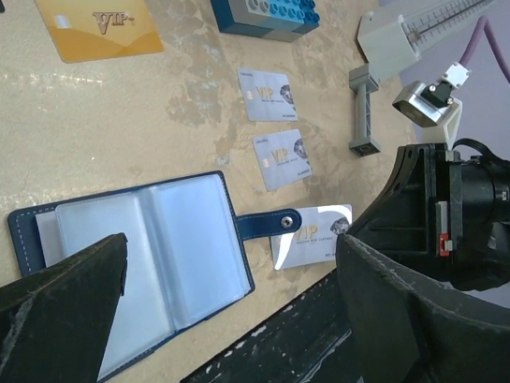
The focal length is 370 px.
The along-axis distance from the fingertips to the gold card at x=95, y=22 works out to 0.167 m.
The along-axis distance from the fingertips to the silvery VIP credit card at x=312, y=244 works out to 0.110 m.
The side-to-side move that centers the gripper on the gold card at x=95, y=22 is 0.096 m to the left.
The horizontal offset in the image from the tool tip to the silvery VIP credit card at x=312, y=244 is 0.069 m to the right.
